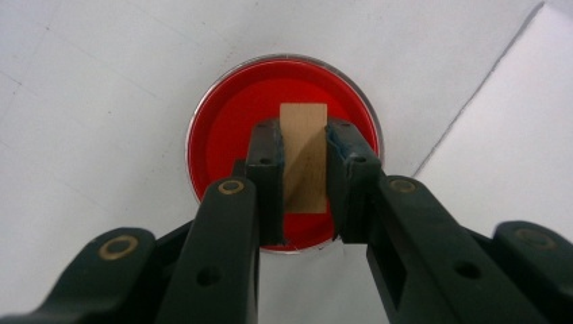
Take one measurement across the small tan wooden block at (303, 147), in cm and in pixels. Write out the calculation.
True size ≈ 3.5 cm
Edge pixels: (303, 104), (303, 212)
Size in the image = 212 − 104 = 108 px
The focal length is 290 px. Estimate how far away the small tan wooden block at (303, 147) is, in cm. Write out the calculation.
Distance = focal length × true size ÷ size in the image = 290 × 3.5 ÷ 108 = 9.4 cm
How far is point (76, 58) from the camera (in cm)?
13.6
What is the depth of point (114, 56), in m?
0.134
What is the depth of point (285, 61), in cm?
11.2
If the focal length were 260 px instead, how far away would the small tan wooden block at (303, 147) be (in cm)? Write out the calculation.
Distance = focal length × true size ÷ size in the image = 260 × 3.5 ÷ 108 = 8.4 cm
